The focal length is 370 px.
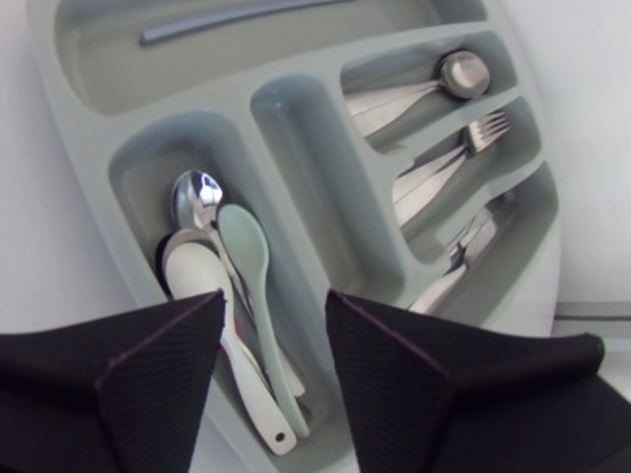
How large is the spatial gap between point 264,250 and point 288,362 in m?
0.064

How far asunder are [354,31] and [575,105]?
461 millimetres

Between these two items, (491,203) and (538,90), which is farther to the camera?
(538,90)

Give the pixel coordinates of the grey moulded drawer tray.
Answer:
(86, 110)

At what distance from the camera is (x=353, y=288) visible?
0.203m

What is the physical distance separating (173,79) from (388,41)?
0.124 meters

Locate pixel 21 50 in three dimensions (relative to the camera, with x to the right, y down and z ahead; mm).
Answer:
(-145, -90, 120)

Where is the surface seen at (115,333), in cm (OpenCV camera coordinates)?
(-4.0, 2.1, 6.5)

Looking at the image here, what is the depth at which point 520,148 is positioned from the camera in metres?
0.294

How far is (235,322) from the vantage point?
0.166 meters

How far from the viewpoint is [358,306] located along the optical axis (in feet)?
0.332

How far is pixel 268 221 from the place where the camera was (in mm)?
159

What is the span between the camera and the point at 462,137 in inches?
11.51

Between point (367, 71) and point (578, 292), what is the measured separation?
0.704 meters

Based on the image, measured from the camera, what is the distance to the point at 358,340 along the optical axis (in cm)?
9.9

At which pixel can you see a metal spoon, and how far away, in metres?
[195, 195], 0.155 metres

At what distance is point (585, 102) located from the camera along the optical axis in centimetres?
44.7

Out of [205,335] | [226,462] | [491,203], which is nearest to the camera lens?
[205,335]

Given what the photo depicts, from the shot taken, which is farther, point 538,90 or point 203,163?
point 538,90
